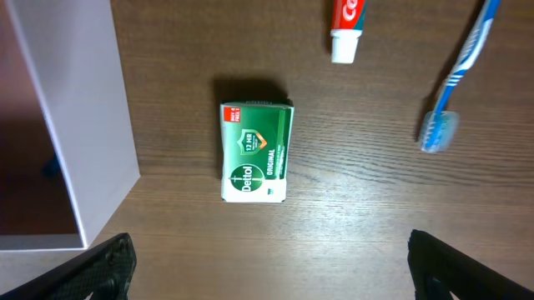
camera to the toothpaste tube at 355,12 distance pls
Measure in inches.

7.3 inches from the camera.

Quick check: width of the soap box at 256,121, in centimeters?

Around 5.1 centimeters across.

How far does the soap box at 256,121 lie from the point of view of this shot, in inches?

8.2 inches or so.

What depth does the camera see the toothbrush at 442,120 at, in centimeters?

I'd estimate 23.0 centimeters.

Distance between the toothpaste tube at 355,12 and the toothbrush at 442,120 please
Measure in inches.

Somewhere around 4.8 inches.

